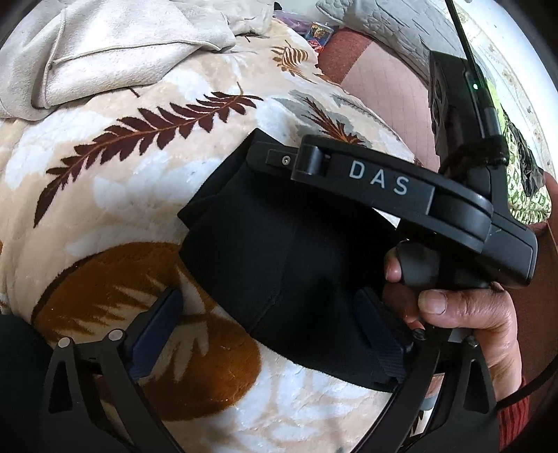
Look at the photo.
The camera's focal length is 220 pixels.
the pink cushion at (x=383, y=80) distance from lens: 391mm.
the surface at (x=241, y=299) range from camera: 116mm.
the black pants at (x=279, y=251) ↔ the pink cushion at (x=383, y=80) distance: 548mm.
